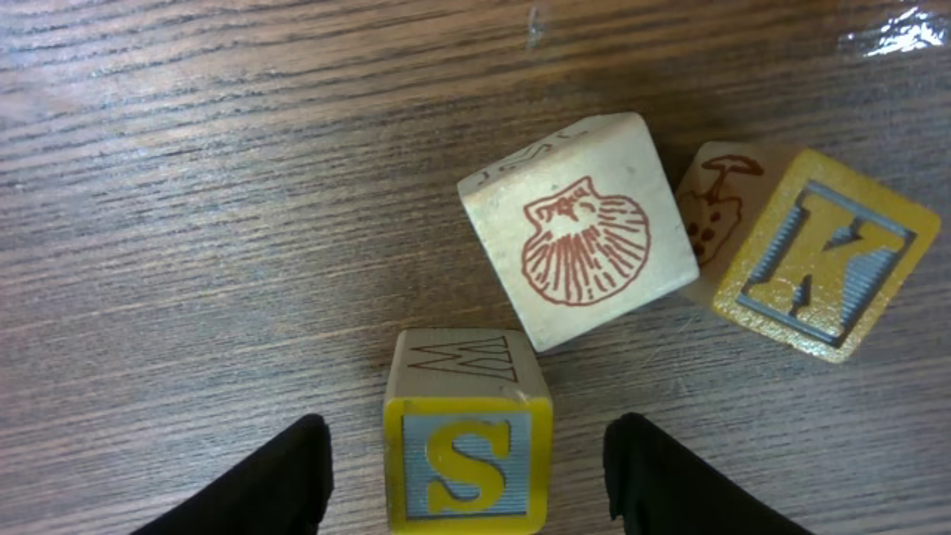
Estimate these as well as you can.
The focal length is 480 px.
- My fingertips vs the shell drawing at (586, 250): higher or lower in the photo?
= lower
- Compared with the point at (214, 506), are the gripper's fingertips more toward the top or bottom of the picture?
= top
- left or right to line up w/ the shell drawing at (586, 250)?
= right
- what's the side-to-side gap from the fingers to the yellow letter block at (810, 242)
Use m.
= right by 0.055
